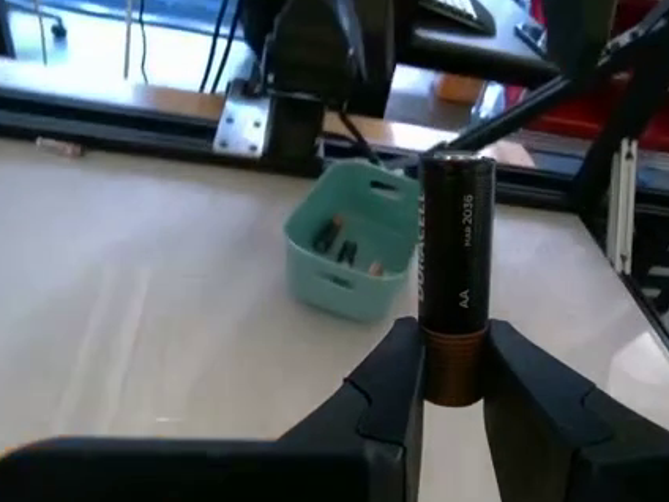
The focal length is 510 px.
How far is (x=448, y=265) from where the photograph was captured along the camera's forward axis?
3.69 inches

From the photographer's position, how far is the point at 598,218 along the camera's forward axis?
596 mm

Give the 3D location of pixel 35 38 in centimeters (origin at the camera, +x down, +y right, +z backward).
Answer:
(-87.3, -122.0, -223.0)

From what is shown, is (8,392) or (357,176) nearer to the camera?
(8,392)

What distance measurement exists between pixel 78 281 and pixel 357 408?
38.6 centimetres

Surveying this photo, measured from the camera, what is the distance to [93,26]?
2.44 metres

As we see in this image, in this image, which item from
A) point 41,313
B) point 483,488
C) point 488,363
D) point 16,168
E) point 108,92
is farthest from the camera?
point 108,92

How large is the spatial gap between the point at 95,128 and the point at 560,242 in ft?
1.69

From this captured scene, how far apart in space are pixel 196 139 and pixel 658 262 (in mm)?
612

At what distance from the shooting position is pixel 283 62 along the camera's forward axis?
1.599 feet

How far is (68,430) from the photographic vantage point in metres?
0.32

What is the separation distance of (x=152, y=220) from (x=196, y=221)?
3.7 centimetres

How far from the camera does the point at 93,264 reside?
1.374ft

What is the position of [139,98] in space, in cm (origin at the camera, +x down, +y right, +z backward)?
(-18.0, -22.7, -62.8)

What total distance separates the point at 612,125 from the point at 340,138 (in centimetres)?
31.5

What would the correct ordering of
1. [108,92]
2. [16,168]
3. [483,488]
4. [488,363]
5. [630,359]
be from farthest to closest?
1. [108,92]
2. [16,168]
3. [630,359]
4. [483,488]
5. [488,363]

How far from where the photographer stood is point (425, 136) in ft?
2.27

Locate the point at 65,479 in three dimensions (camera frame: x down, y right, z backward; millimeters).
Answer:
(16, -19, -37)

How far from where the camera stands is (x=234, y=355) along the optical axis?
374 millimetres

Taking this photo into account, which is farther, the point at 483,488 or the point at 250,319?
the point at 250,319

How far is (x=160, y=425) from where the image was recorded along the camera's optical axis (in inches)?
12.83

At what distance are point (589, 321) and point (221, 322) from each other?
0.34m

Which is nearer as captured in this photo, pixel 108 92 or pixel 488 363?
pixel 488 363
